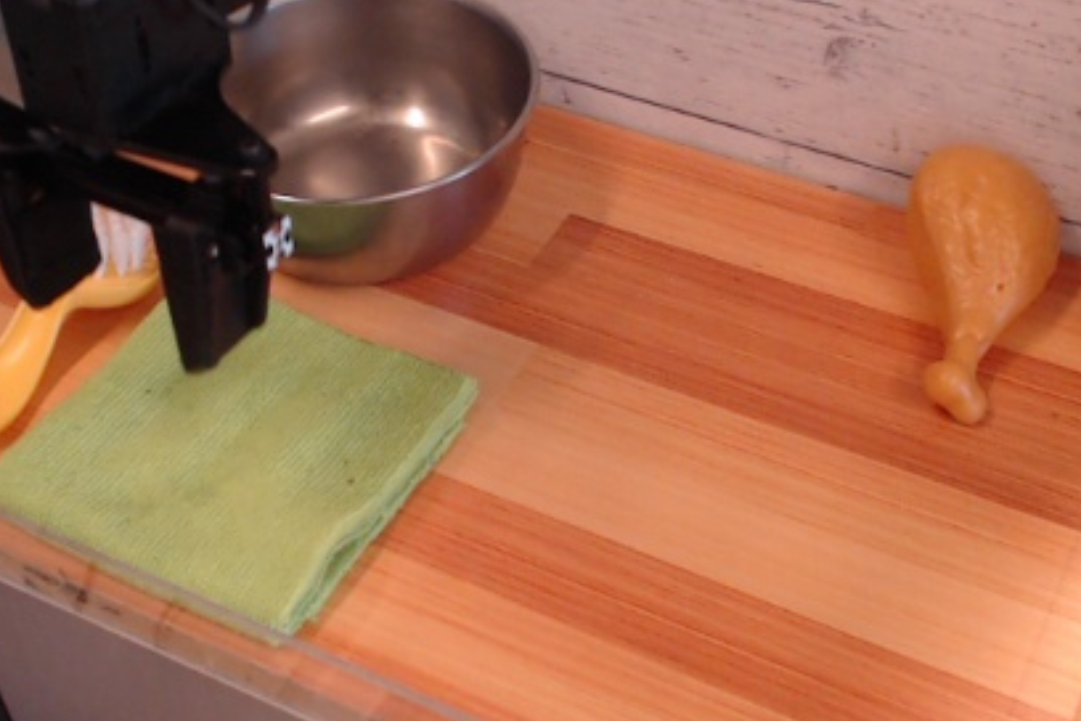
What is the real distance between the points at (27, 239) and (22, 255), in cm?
0.4
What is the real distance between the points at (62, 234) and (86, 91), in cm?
7.4
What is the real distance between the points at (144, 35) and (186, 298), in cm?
6.3
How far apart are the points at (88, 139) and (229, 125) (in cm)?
3.3
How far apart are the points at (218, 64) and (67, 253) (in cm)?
7.5
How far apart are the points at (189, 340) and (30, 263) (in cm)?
5.6
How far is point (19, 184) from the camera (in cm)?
41.4
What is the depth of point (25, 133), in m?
0.411
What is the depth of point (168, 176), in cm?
39.7
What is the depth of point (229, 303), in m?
0.413
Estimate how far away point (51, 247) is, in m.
0.433
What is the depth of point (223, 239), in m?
0.386
